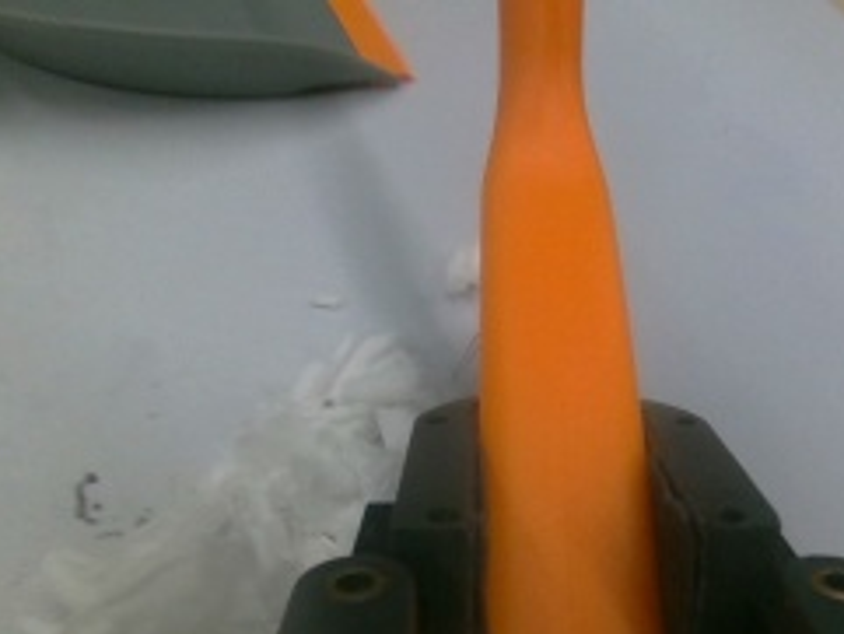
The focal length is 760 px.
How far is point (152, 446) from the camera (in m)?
0.170
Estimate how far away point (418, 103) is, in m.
0.247
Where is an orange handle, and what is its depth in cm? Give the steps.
Pixel: (555, 352)
Endpoints: (481, 420), (639, 420)
Apparent size = 639 - 481 = 158 px
Actual size ≈ 2.0 cm
Depth = focal length × actual size / apparent size = 760 × 2.0 / 158 = 9.6 cm
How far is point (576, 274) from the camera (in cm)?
9.9
